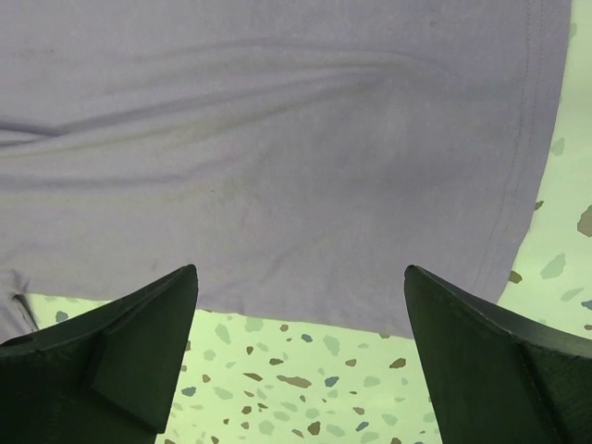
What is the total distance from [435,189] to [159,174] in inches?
7.67

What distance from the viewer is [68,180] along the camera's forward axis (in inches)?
11.32

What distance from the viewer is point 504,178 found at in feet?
0.726

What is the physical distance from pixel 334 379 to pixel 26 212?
0.994 feet

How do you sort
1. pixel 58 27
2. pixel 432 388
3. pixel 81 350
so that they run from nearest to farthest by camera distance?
pixel 81 350
pixel 432 388
pixel 58 27

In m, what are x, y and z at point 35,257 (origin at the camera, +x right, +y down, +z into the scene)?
(-0.246, 0.027, 0.330)

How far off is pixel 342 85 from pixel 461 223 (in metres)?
0.117

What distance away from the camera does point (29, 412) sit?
0.197 feet

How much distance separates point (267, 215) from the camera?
0.264m

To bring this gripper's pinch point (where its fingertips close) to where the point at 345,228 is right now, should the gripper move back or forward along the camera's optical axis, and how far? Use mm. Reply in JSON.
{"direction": "forward", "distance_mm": 106}

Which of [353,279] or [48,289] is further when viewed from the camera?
[48,289]

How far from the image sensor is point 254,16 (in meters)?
0.213

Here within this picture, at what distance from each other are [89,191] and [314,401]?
264mm

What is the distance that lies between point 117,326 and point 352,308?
0.712 ft

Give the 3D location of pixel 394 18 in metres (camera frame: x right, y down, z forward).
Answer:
(0.050, -0.116, 0.199)

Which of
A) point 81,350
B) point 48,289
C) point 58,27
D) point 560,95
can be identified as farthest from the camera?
point 48,289

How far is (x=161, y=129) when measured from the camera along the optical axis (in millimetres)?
254

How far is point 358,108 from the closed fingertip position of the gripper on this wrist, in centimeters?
12.2

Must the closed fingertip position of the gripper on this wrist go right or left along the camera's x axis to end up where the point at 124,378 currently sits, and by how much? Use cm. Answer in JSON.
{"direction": "left", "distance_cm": 4.2}

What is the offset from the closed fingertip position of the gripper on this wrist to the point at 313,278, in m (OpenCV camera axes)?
(0.009, 0.021, 0.129)

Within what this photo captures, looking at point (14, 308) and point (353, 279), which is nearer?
point (353, 279)

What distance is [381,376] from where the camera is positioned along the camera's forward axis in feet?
0.994

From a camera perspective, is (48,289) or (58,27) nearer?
(58,27)

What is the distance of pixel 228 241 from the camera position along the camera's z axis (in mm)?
280

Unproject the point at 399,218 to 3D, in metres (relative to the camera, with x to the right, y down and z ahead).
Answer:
(0.064, -0.006, 0.245)

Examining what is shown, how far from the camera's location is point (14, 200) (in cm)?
30.7

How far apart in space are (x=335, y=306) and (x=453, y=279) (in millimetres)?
89
